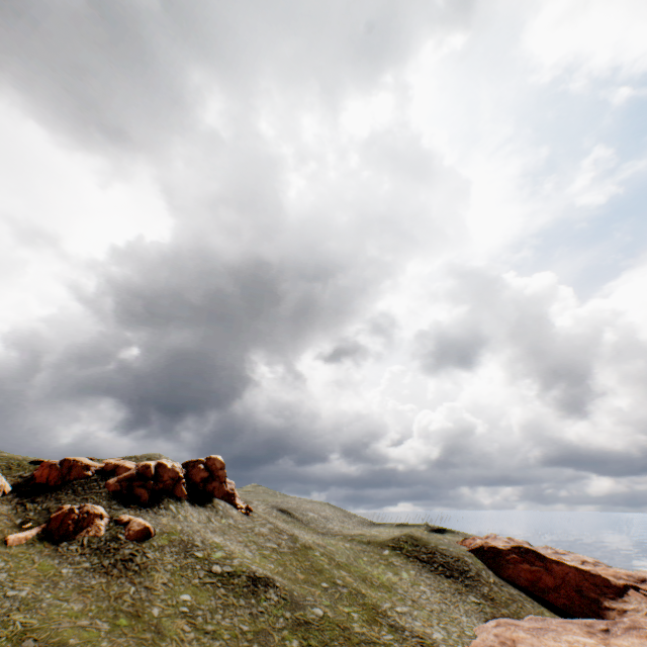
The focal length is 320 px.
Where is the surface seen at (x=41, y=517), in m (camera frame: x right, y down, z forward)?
(-35.55, 24.44, 40.84)

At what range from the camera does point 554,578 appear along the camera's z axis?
185 feet

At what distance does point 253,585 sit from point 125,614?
1348 cm

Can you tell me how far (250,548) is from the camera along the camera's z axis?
47.0 metres

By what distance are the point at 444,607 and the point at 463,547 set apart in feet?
78.4

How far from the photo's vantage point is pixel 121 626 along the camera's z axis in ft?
91.5

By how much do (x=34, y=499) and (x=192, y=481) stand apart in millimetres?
21816

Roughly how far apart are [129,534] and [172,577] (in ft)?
26.4

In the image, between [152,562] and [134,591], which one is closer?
[134,591]

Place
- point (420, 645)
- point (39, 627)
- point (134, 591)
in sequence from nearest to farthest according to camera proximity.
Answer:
point (39, 627)
point (134, 591)
point (420, 645)

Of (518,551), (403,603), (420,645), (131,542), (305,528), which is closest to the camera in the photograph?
(420,645)

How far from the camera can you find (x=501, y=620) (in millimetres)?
41844

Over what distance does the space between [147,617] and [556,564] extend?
66.1 m

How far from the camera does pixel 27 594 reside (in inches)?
1128

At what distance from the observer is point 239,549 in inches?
1778

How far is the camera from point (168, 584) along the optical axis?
34.3m

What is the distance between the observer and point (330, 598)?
39.7 metres

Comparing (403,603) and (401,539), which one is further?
(401,539)

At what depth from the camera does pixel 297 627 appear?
3347 centimetres

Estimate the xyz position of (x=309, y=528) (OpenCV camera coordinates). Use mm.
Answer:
(-3006, 45088, 71250)

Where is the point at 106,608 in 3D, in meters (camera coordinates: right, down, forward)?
(-19.67, 25.81, 29.34)

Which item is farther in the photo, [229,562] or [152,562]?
[229,562]

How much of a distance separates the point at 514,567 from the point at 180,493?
198ft
